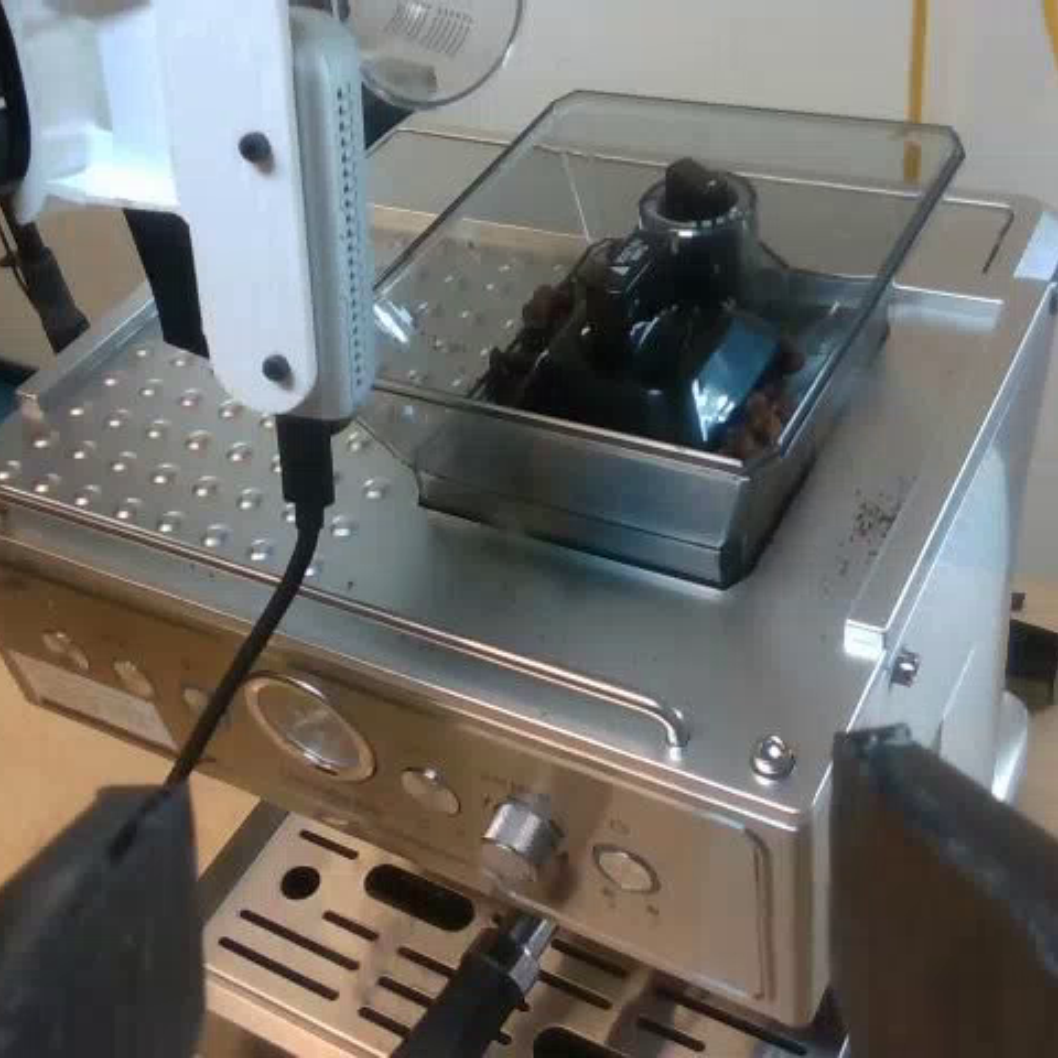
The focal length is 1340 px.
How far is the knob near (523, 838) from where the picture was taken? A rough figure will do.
That's 14 in.
